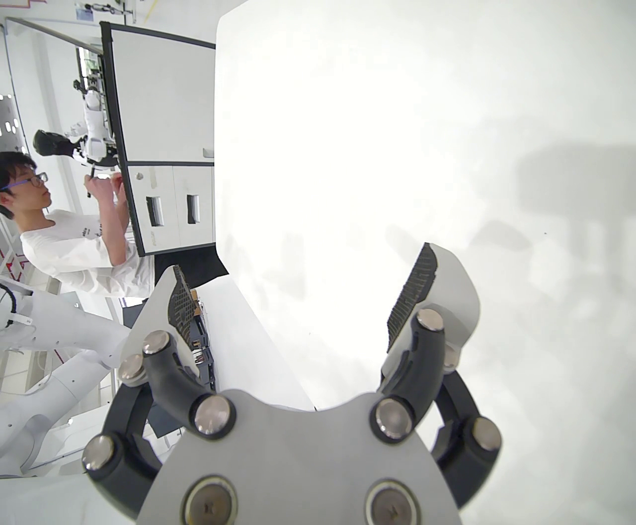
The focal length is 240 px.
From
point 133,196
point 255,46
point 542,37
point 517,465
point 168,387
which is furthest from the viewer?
point 133,196

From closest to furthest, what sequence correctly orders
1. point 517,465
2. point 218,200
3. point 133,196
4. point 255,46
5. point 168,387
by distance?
1. point 168,387
2. point 517,465
3. point 255,46
4. point 218,200
5. point 133,196

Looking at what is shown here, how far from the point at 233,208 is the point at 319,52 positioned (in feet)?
1.215

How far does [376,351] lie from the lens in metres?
0.269

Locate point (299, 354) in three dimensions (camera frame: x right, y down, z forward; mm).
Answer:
(-17, 184, 420)

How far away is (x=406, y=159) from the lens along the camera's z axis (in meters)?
0.201

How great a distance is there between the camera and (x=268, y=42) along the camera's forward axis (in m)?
0.335

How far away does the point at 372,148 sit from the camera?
0.227 metres

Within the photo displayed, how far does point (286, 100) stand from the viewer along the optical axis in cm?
32.5

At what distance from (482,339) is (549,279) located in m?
0.065

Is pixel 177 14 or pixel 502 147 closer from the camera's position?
pixel 502 147

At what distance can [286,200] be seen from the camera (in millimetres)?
369

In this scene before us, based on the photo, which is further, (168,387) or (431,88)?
(431,88)

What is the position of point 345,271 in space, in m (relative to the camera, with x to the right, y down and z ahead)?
(0.043, 0.024, 0.289)

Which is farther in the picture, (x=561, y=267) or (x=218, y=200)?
(x=218, y=200)

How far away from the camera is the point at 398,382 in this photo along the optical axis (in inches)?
2.45

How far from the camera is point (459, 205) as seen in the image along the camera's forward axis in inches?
6.81

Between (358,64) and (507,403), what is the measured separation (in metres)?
0.317

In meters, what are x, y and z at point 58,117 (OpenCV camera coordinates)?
(-4.996, -2.683, 4.345)

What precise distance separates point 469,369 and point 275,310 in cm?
34.6

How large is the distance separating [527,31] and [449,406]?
0.667ft

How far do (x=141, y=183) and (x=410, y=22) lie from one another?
0.889 metres

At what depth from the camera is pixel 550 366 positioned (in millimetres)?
140
